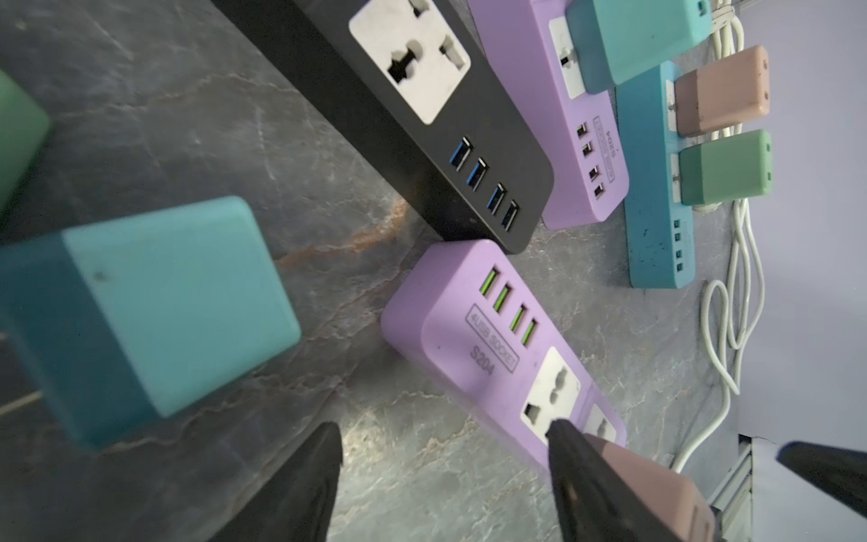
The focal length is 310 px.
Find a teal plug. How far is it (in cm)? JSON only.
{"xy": [627, 35], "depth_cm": 13.3}
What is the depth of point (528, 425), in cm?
12.9
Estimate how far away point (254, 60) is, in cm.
9.9
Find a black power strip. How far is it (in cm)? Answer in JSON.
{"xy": [386, 64], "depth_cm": 9.3}
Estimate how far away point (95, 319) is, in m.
0.060
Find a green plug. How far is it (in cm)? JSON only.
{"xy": [724, 166], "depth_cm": 21.3}
